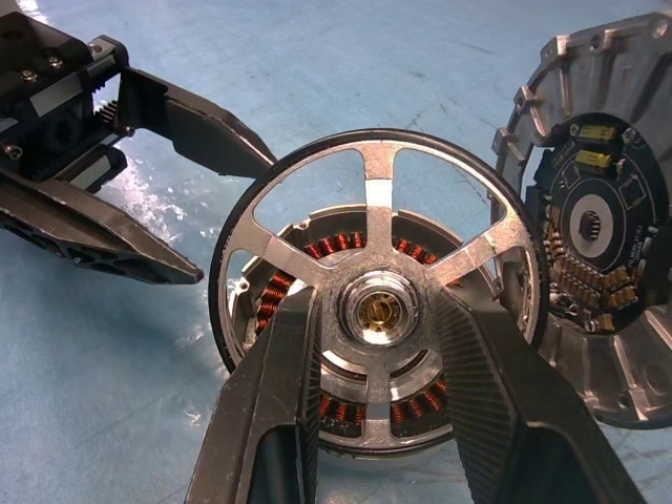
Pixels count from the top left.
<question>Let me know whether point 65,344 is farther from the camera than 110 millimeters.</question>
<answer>yes</answer>
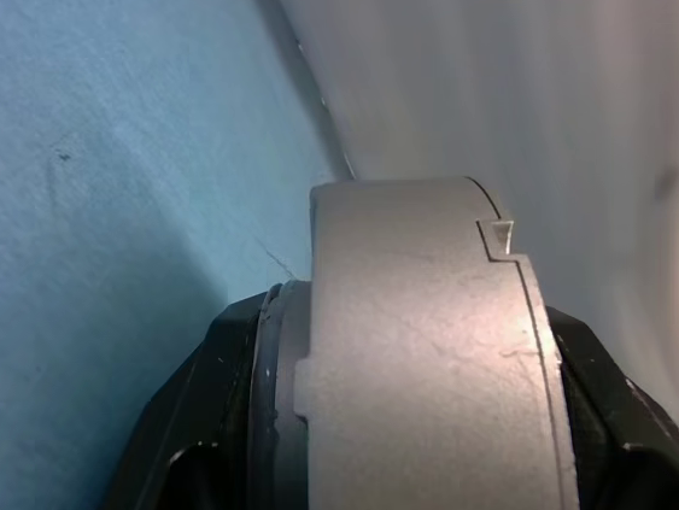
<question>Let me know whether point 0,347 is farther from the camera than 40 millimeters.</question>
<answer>yes</answer>
